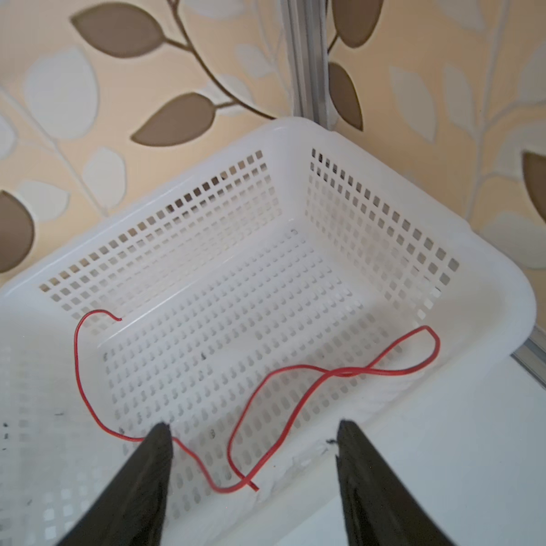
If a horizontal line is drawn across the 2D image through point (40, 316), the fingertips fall below it.
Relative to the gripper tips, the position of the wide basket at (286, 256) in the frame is higher.
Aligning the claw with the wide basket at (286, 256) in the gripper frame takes 4.0 cm to the right and 5.8 cm down.
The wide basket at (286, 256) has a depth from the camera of 34.0 cm.
